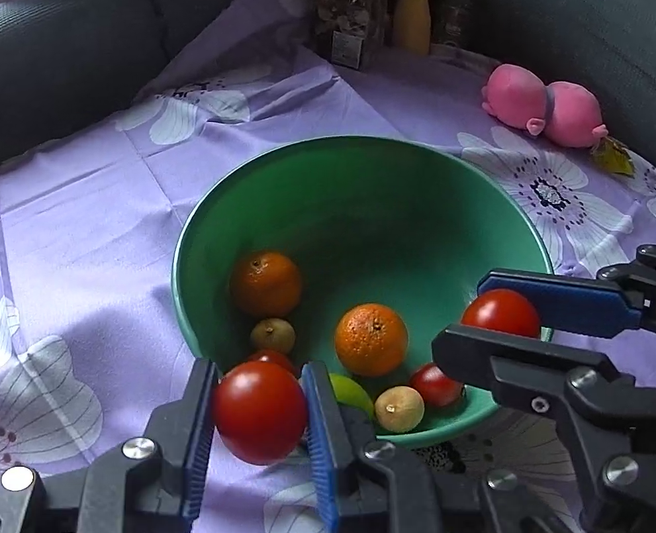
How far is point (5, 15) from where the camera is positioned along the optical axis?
0.335 meters

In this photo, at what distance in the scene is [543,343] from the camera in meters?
0.095

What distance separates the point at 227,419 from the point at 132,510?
0.134 feet

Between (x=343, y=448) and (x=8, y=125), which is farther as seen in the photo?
(x=8, y=125)

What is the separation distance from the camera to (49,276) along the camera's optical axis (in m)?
0.267

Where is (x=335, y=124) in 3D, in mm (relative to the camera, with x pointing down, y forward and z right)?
(-153, 420, 12)

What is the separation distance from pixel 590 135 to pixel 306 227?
1.400 ft

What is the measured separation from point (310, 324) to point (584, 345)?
0.209 m

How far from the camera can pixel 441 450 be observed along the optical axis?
0.672 ft

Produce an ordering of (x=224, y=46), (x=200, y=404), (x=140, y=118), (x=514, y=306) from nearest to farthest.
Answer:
1. (x=200, y=404)
2. (x=514, y=306)
3. (x=140, y=118)
4. (x=224, y=46)

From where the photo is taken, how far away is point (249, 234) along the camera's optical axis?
0.268 m

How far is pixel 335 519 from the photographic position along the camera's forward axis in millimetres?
67

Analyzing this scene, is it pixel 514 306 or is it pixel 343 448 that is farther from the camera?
pixel 514 306

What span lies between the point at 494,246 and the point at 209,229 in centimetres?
18.0

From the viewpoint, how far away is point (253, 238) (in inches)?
10.73

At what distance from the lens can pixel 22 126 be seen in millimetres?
392

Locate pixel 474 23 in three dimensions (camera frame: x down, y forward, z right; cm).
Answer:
(-42.5, 59.7, 27.6)

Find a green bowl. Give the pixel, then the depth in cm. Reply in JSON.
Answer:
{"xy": [496, 189], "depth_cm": 24.1}
